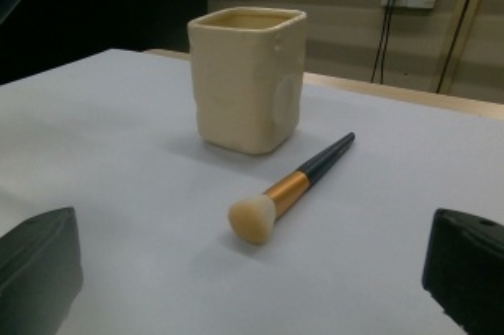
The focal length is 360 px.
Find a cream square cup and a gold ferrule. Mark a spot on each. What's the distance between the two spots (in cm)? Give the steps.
Cream square cup: at (246, 40), depth ≈ 25.7 cm
Gold ferrule: at (285, 192), depth ≈ 25.0 cm
Offset across the image ≈ 11.4 cm
Depth offset = 25.7 - 25.0 = 0.7 cm
Total distance = sqrt(offset across the image^2 + depth offset^2) = sqrt(11.4^2 + 0.7^2) = 11.4 cm
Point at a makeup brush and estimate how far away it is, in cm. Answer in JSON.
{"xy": [259, 209], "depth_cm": 22.1}
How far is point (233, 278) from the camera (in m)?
0.211
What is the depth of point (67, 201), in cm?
28.1
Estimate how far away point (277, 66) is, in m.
0.272
